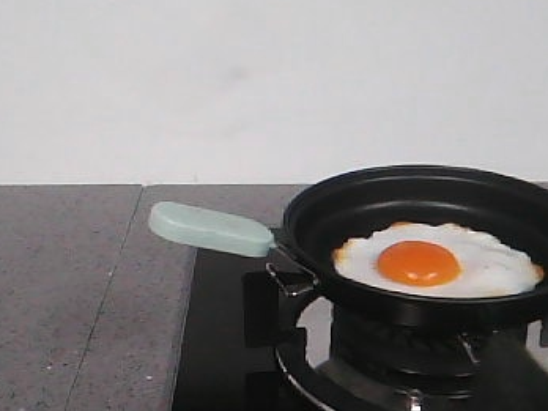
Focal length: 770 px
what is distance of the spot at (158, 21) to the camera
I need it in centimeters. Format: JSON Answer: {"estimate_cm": 65.9}
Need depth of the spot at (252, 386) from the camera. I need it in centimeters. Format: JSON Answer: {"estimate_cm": 44.0}
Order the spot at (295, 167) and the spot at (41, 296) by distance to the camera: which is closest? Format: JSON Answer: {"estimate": "spot at (41, 296)"}
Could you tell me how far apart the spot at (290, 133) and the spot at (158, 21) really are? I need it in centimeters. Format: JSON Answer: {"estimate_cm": 15.3}
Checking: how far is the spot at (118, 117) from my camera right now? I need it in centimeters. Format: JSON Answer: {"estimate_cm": 69.4}
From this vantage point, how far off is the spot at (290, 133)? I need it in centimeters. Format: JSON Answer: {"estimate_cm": 70.6}
